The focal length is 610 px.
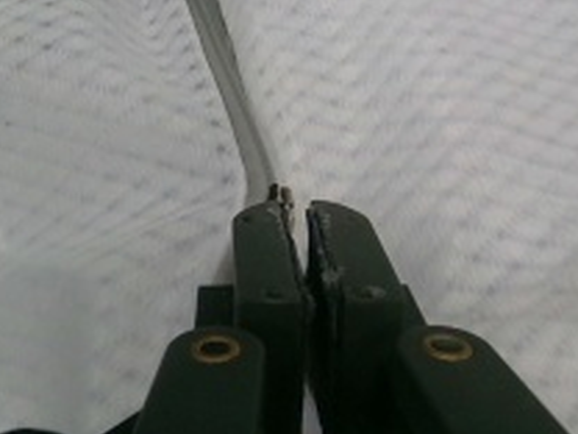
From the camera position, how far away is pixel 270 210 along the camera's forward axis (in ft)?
0.333

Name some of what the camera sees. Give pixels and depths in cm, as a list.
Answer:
- zipper (229, 98): 14.5 cm

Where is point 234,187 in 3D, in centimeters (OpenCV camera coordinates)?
(-1.1, -0.6, 12.6)

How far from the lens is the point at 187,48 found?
0.154m

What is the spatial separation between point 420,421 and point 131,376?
61mm

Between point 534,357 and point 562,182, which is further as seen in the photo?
point 562,182

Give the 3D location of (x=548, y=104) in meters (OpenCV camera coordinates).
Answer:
(0.058, -0.025, 0.138)

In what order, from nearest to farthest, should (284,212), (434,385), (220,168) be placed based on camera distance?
1. (434,385)
2. (284,212)
3. (220,168)

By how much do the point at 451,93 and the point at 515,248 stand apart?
39 mm

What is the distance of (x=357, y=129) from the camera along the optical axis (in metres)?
0.142

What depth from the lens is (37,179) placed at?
13.7 centimetres

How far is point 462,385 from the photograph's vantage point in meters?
0.064

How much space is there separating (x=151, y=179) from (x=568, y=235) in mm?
88

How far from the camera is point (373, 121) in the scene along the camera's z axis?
0.141 m

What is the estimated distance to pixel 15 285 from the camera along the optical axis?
0.411 ft

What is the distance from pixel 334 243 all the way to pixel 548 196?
64mm

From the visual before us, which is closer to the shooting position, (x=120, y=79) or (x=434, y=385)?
(x=434, y=385)

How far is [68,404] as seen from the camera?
108mm
